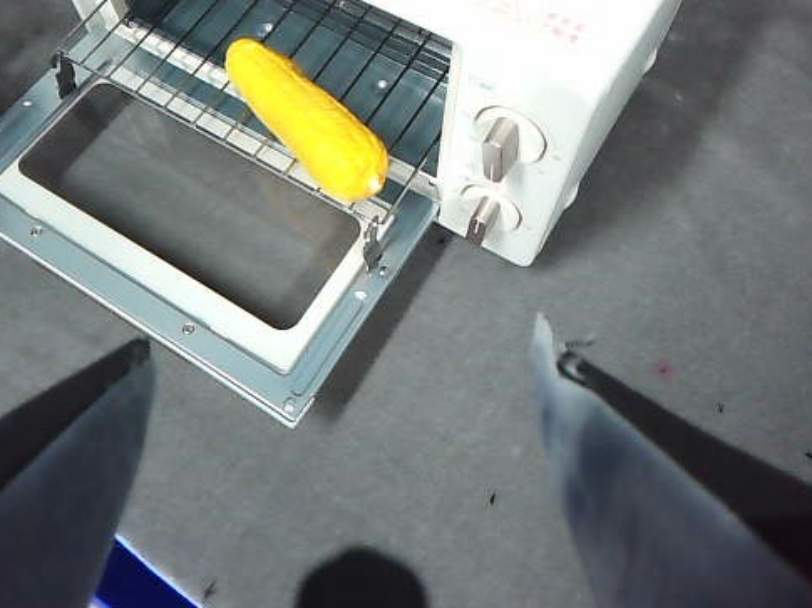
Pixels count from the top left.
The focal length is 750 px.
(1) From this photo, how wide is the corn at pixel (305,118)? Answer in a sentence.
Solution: The real-world width of the corn at pixel (305,118) is close to 1.5 inches.
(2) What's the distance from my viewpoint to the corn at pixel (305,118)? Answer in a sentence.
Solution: The picture puts the corn at pixel (305,118) at a depth of 16.8 inches.
